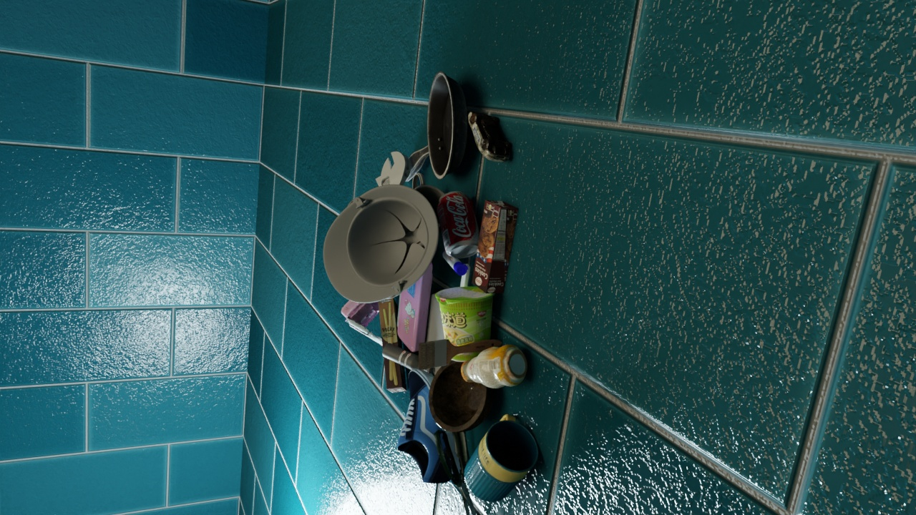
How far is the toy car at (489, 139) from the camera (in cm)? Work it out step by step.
Opposite edges: (478, 113), (501, 161)
Actual size across the line of sight ≈ 8.7 cm
Size in the image = √((501 - 478)² + (161 - 113)²) = 53 px
Focal length ≈ 660 px
Distance from the camera = focal length × actual size / size in the image = 660 × 8.7 / 53 = 108.3 cm
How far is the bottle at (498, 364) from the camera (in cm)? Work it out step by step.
Opposite edges: (460, 372), (527, 363)
Actual size across the line of sight ≈ 10.3 cm
Size in the image = √((527 - 460)² + (372 - 363)²) = 68 px
Distance from the camera = focal length × actual size / size in the image = 660 × 10.3 / 68 = 100.0 cm
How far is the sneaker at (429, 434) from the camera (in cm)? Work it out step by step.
Opposite edges: (409, 371), (447, 481)
Actual size across the line of sight ≈ 21.9 cm
Size in the image = √((447 - 409)² + (481 - 371)²) = 116 px
Distance from the camera = focal length × actual size / size in the image = 660 × 21.9 / 116 = 124.6 cm
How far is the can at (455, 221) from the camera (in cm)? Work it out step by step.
Opposite edges: (451, 191), (465, 259)
Actual size across the line of sight ≈ 11.8 cm
Size in the image = √((465 - 451)² + (259 - 191)²) = 69 px
Distance from the camera = focal length × actual size / size in the image = 660 × 11.8 / 69 = 112.9 cm
